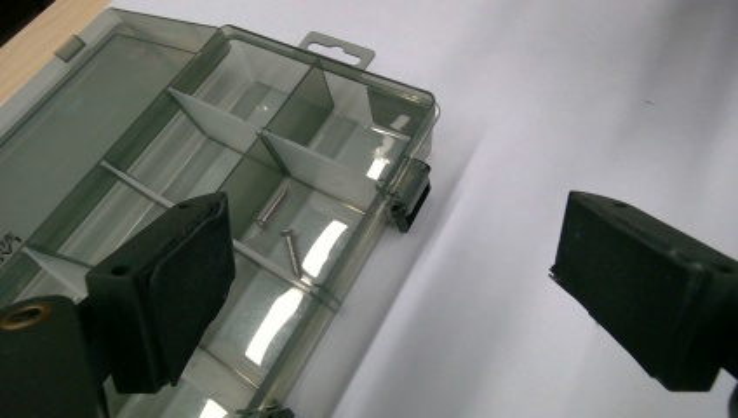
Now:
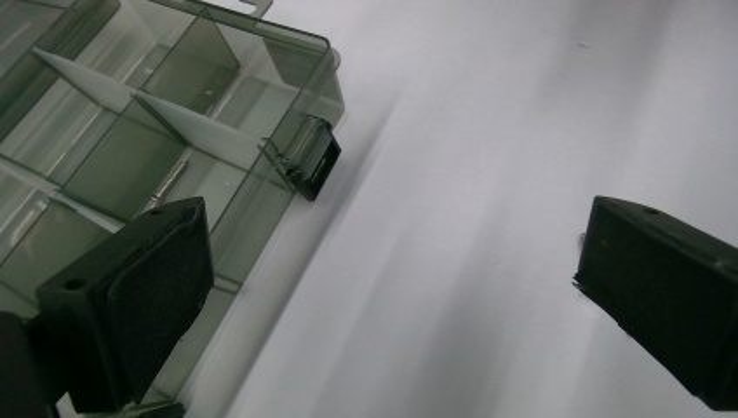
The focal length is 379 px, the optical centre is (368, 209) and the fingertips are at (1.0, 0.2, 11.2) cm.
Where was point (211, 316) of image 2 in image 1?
[315, 331]
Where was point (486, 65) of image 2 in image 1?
[560, 115]
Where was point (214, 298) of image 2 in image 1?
[320, 314]
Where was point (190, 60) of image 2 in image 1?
[298, 102]
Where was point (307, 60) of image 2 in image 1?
[406, 108]
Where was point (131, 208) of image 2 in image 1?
[238, 230]
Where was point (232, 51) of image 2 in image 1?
[330, 94]
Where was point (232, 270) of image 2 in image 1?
[336, 291]
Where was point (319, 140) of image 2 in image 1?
[422, 181]
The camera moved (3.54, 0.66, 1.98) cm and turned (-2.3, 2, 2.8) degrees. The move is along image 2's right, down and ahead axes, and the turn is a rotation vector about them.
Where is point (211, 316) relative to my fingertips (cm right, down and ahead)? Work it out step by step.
Match in image 1: (315, 331)
Lens distortion: small
Corrected for the turn = (315, 331) rotated by (2.3, -2, -2.8) degrees = (308, 318)
Parallax in x = 308 - 211 = 97 px
Pixels from centre = 308 - 368 = -60 px
Depth = (focal length * move right - pixels from centre * move ahead) / parallax = (379 * 3.54 - (-60) * 1.98) / 97 = (1341.66 - (-118.8)) / 97 = 1460.46 / 97 = 15.1 cm
Right of the camera = (x - centre x) * depth / focal length = (211 - 368) * 15.1 / 379 = -6.3 cm
Down from the camera = (y - centre y) * depth / focal length = (316 - 209) * 15.1 / 379 = 4.3 cm
From the fingertips = (right, down, depth) - fingertips = (-6.3, 4.3, 15.1) - (1.0, 0.2, 11.2) = (-7.3, 4.1, 3.9) cm
Is that point where the fingertips would close? no
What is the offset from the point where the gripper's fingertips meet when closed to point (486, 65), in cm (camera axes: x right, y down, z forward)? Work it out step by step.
Match in image 1: (560, 115)
Lens distortion: small
Corrected for the turn = (560, 115) rotated by (2.3, -2, -2.8) degrees = (541, 91)
Parallax in x = 541 - 486 = 55 px
Pixels from centre = 541 - 368 = 173 px
Depth = (focal length * move right - pixels from centre * move ahead) / parallax = (379 * 3.54 - 173 * 1.98) / 55 = (1341.66 - 342.54) / 55 = 999.12 / 55 = 18.2 cm
Right of the camera = (x - centre x) * depth / focal length = (486 - 368) * 18.2 / 379 = 5.7 cm
Down from the camera = (y - centre y) * depth / focal length = (65 - 209) * 18.2 / 379 = -6.9 cm
From the fingertips = (right, down, depth) - fingertips = (5.7, -6.9, 18.2) - (1.0, 0.2, 11.2) = (4.7, -7.1, 7.0) cm
Is that point where the fingertips would close? no
